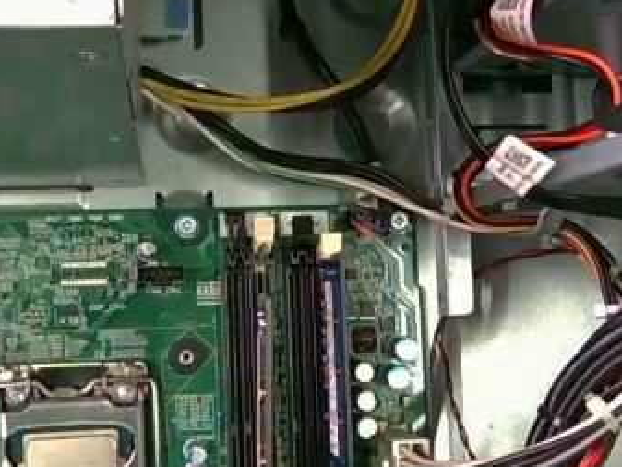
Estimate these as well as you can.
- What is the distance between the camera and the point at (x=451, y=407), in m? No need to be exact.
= 0.26
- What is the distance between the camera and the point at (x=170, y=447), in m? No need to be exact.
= 0.23
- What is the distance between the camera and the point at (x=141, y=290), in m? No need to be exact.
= 0.24
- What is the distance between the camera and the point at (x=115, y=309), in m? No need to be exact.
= 0.23
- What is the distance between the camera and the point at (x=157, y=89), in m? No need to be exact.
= 0.23
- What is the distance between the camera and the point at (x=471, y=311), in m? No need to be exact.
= 0.27
